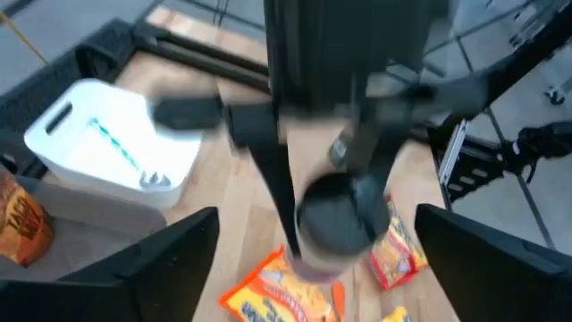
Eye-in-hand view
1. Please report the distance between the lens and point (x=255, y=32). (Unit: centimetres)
Roughly 221.4 centimetres.
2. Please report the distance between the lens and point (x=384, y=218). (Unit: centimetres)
Roughly 15.0 centimetres.
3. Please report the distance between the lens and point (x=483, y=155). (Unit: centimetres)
Roughly 75.9 centimetres.
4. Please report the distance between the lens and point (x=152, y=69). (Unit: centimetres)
Roughly 58.2 centimetres.
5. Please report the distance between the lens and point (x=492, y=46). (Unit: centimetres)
Roughly 348.9 centimetres.
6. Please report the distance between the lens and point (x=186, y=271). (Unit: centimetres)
Roughly 8.1 centimetres.
